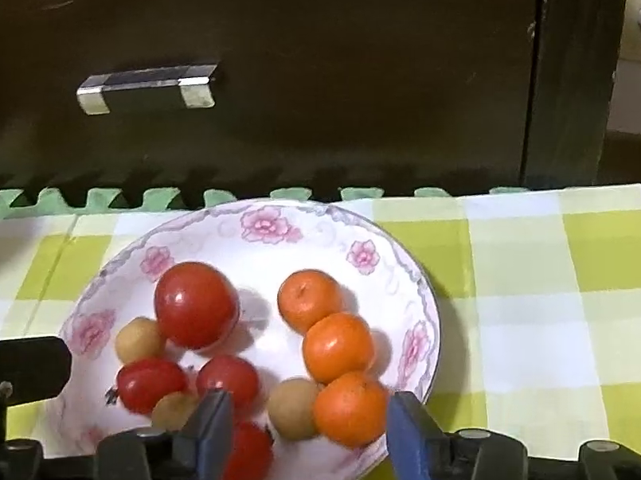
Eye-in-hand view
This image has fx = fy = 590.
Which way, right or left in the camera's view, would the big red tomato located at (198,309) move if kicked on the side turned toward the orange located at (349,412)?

left

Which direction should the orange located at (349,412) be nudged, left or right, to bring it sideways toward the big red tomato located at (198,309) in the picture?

left

